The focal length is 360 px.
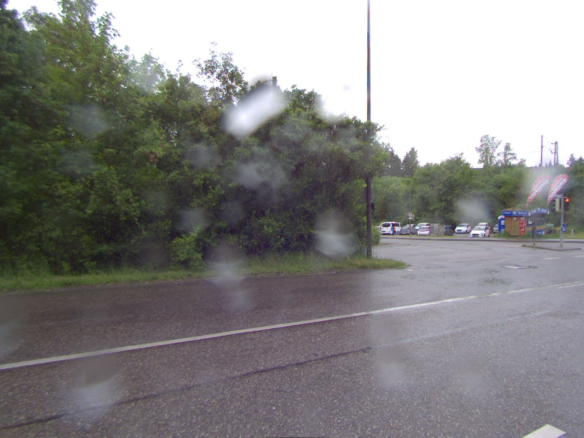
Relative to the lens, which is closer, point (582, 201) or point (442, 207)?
point (582, 201)

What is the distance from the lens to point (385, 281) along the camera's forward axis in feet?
27.7

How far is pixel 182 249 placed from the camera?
9.21 meters

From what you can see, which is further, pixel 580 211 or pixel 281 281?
pixel 580 211

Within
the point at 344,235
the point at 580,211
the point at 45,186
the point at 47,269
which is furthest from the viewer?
the point at 580,211

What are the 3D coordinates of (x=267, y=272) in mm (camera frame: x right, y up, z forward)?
(-662, -1385, 9736)

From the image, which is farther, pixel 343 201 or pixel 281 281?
pixel 343 201

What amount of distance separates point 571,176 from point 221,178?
62674 mm

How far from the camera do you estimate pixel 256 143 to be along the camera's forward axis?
11.6m

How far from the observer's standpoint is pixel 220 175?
1211 centimetres

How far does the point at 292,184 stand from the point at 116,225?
18.6 feet

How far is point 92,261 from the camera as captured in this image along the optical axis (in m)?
9.34

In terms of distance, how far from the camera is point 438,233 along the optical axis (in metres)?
42.5

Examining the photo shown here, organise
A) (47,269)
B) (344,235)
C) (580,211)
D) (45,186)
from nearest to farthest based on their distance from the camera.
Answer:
(47,269), (45,186), (344,235), (580,211)

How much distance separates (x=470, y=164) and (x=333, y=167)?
70.3 metres

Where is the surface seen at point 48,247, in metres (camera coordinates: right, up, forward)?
(-5.78, -0.64, 8.62)

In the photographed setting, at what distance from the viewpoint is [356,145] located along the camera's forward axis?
40.1 ft

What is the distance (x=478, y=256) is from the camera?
609 inches

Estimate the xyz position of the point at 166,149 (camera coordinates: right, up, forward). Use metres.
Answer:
(-3.37, 1.79, 9.75)

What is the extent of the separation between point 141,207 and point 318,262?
17.3 feet

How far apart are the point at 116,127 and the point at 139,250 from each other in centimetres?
341

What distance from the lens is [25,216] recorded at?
896 cm

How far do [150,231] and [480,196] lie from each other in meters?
60.7
